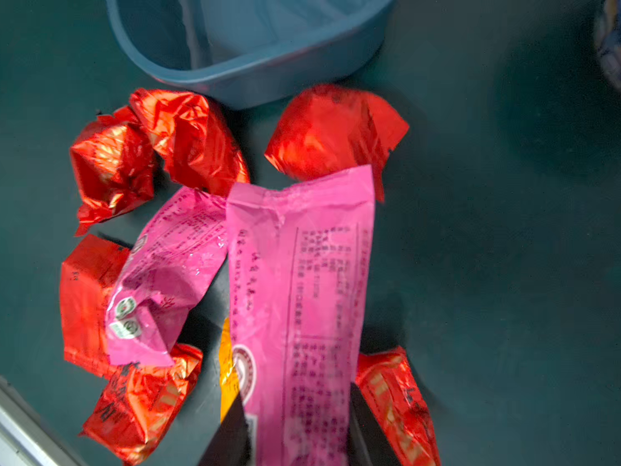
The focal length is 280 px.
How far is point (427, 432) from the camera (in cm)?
15.9
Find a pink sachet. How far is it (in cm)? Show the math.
Position in the image: (301, 230)
Edges: (231, 333), (360, 333)
Apparent size = 360 − 231 = 129 px
Actual size ≈ 3.3 cm
Distance from the camera = focal length × actual size ÷ apparent size = 280 × 3.3 ÷ 129 = 7.2 cm
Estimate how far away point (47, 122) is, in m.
0.241
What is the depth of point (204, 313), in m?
0.214
